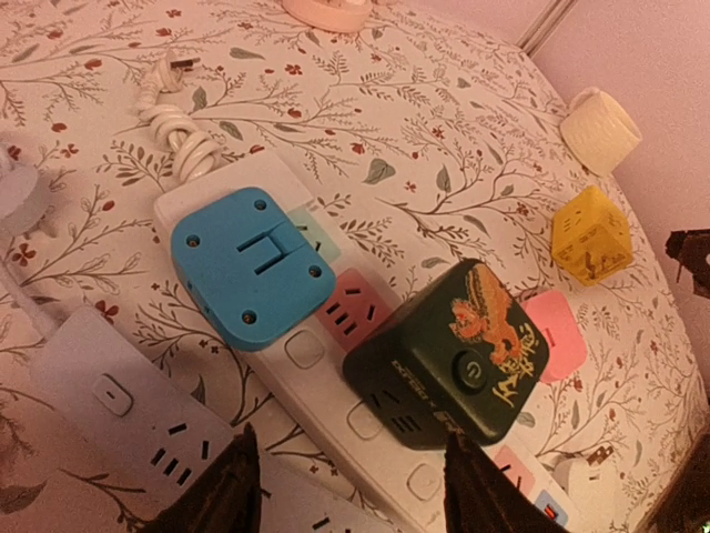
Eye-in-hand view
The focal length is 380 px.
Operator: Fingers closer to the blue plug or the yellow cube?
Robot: The blue plug
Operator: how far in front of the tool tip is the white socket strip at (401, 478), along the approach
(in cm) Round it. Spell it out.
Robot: Three centimetres
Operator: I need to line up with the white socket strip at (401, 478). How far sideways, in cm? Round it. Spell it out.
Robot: Right two centimetres
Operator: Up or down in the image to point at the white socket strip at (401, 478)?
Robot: Down
